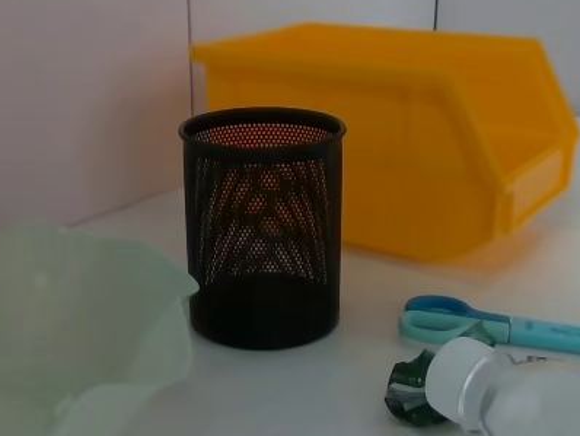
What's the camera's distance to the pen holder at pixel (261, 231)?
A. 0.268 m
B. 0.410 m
B
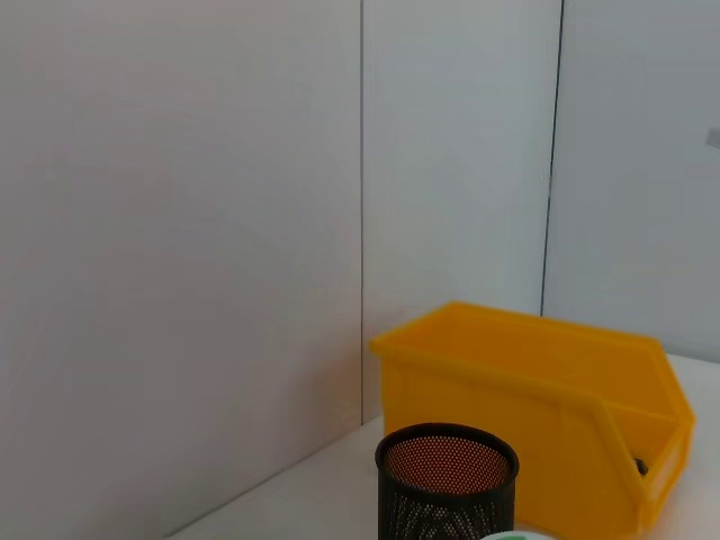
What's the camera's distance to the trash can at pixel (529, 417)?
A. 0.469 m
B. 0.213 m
A
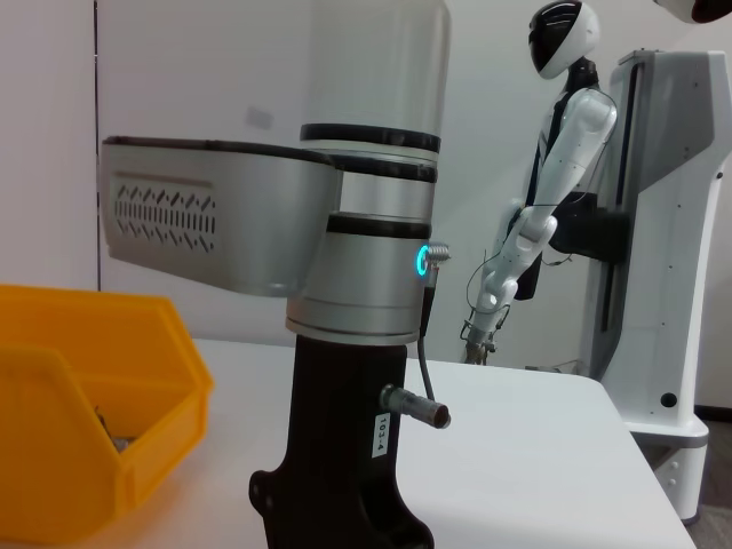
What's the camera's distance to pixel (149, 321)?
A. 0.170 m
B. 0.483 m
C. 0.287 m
B
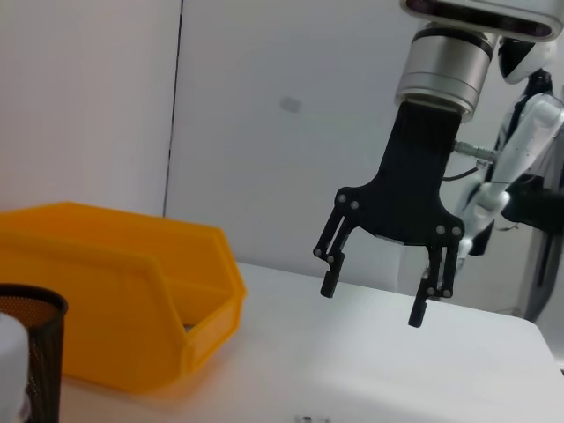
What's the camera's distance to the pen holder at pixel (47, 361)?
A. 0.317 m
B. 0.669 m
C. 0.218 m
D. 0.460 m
A
